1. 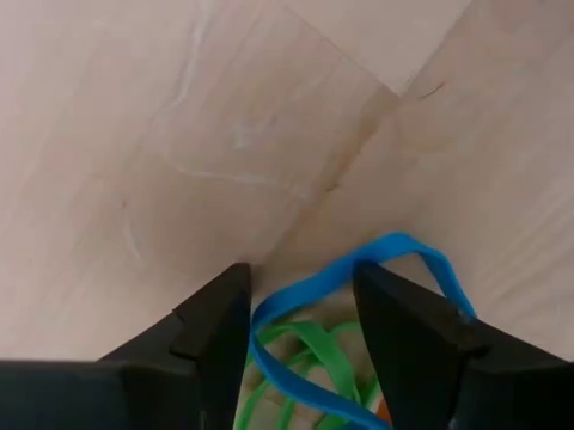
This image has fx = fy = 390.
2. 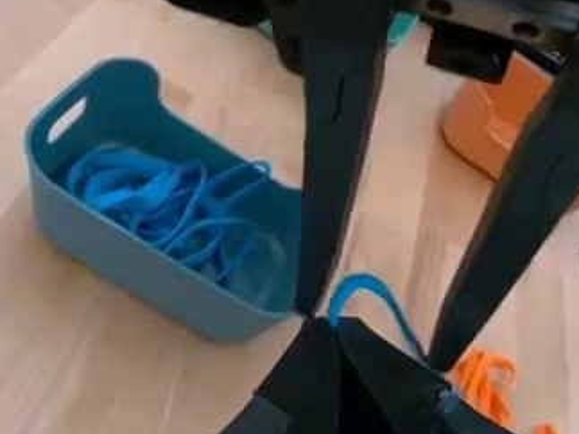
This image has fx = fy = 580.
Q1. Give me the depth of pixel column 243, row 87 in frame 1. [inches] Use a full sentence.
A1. In camera coordinates, pixel column 243, row 87 in frame 1 has a depth of 3 inches.

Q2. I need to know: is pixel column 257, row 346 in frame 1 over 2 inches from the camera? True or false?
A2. True

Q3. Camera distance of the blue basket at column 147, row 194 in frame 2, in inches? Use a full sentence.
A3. By my estimate, the blue basket at column 147, row 194 in frame 2 is 11 inches from the camera.

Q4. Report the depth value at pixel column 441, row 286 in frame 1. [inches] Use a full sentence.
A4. Along the camera's viewing axis, pixel column 441, row 286 in frame 1 is 4 inches out.

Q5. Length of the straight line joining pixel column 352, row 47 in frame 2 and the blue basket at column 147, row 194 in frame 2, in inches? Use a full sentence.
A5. The distance separating pixel column 352, row 47 in frame 2 and the blue basket at column 147, row 194 in frame 2 is roughly 7 inches.

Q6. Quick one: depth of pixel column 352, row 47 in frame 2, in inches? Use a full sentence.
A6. The z-distance from the camera to pixel column 352, row 47 in frame 2 is 5 inches.

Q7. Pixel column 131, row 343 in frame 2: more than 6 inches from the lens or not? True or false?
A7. True

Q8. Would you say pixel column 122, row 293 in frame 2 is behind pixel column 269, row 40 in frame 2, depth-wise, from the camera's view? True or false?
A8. False

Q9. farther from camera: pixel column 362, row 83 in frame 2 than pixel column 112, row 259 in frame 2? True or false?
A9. False

